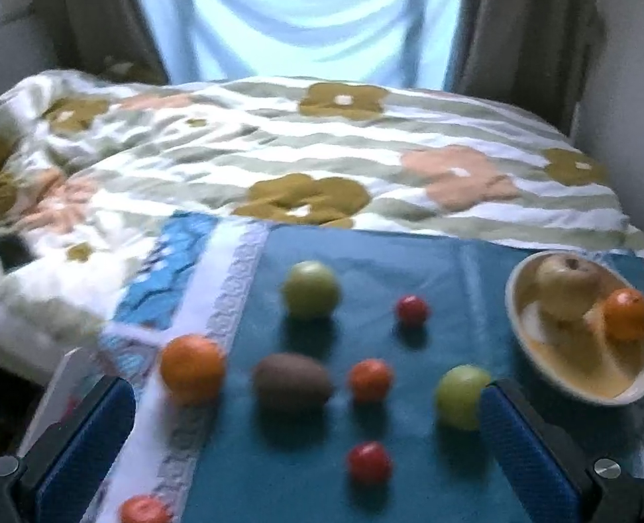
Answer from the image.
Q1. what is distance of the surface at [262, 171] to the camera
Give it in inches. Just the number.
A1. 36.4

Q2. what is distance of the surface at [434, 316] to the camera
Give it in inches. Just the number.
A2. 15.4

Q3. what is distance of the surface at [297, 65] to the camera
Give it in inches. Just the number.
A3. 60.0

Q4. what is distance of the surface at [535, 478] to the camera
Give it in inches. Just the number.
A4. 3.0

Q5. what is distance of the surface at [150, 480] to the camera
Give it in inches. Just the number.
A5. 10.3

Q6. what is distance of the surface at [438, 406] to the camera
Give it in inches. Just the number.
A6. 11.5

